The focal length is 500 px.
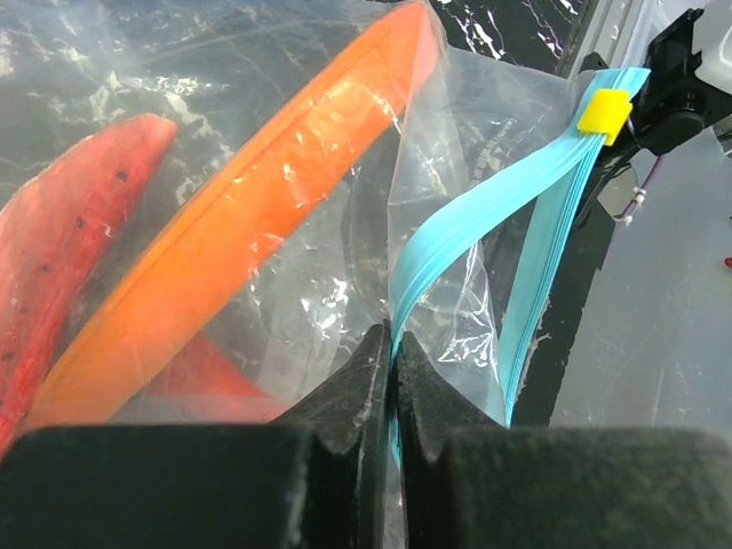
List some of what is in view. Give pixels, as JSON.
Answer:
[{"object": "zip-top bag", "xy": [472, 104]}]

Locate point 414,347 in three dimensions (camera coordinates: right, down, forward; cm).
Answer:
(1.3, 1.8, 12.5)

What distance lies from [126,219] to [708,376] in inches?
25.66

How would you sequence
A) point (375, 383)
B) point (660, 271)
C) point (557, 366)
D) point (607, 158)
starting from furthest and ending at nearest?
point (660, 271) → point (607, 158) → point (557, 366) → point (375, 383)

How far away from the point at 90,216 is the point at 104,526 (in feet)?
0.90

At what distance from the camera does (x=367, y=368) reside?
0.352 feet

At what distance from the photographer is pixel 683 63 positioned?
364 mm

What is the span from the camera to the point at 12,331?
242 mm

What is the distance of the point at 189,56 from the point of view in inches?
11.96

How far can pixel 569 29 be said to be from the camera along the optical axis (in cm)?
51.3

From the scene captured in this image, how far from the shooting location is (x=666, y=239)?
0.57m

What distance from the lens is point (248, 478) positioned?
0.108 feet

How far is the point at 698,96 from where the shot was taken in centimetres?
36.9

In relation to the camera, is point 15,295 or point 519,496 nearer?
point 519,496

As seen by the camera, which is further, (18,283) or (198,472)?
(18,283)

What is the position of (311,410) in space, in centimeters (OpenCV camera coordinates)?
(-0.9, 2.4, 8.6)

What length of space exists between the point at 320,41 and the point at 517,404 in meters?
0.32

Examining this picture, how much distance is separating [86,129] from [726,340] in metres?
0.73
